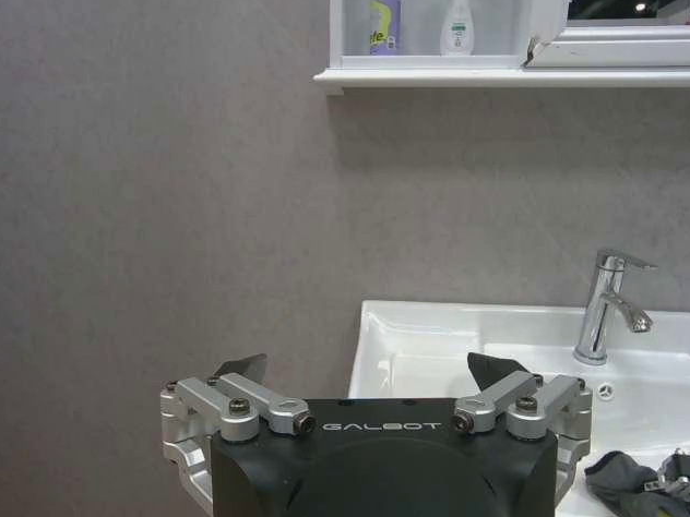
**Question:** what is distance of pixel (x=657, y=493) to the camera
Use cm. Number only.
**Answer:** 51.3

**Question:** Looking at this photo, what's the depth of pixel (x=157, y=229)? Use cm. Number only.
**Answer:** 82.6

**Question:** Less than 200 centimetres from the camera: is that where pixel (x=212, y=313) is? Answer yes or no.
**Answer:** yes

